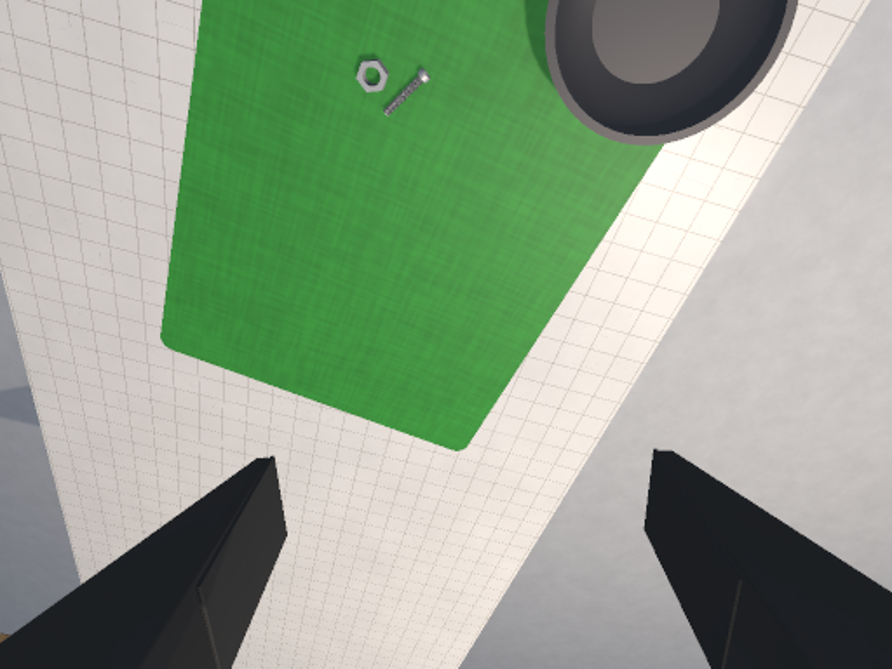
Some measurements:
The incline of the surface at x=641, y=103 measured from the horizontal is 38°.
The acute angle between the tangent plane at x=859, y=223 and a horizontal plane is 0°.
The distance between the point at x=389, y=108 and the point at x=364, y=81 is 21 millimetres.
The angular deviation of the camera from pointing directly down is 35°.
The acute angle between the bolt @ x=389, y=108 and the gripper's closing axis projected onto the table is 40°.
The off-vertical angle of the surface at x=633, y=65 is 90°.
